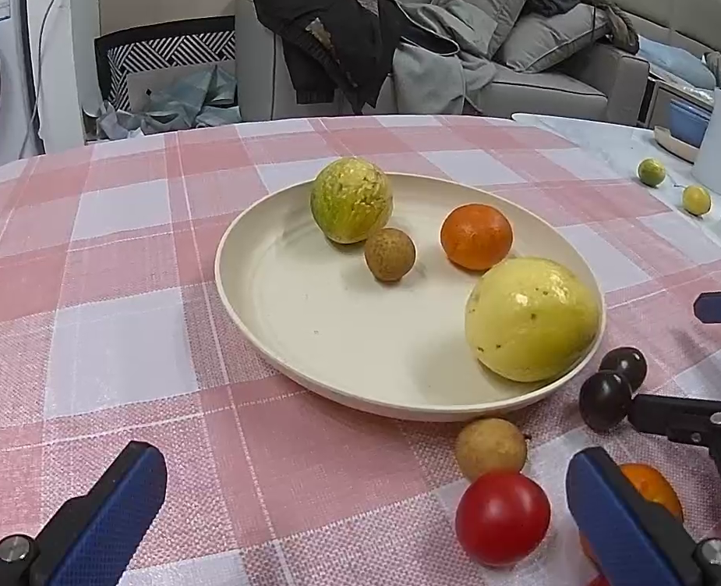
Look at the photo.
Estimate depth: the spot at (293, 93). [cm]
134.7 cm

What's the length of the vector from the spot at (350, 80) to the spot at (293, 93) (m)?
0.207 m

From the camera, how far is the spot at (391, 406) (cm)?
19.0 cm

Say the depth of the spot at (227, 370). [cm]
23.6 cm

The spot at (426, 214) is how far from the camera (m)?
0.364 m

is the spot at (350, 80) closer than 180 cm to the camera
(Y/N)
Y

